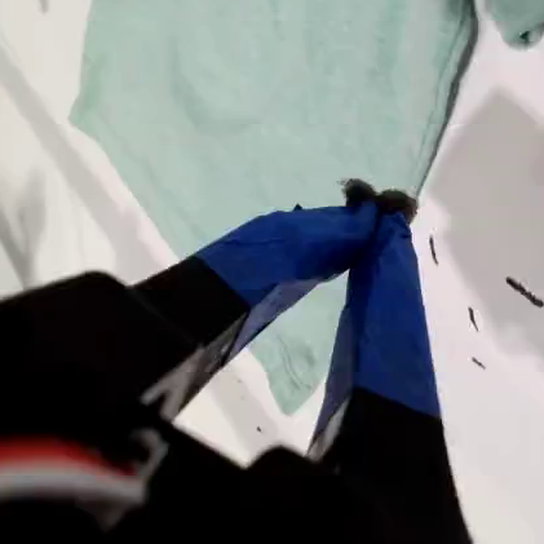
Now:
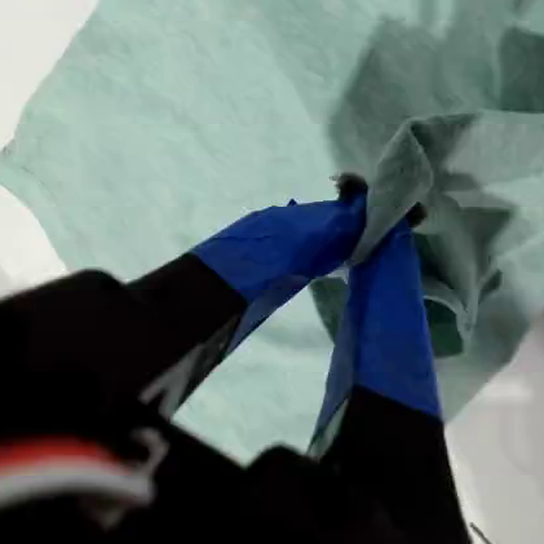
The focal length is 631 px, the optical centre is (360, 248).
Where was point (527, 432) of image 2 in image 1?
out of view
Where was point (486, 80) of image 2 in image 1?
out of view
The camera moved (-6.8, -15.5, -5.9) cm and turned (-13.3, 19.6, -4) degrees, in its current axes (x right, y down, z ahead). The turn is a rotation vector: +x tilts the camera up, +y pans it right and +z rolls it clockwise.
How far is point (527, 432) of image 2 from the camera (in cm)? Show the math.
Match in image 1: out of view, so can't triangulate
Estimated depth ≈ 25.3 cm
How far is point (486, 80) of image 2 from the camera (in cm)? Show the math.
Match in image 1: out of view, so can't triangulate
Estimated depth ≈ 22.3 cm
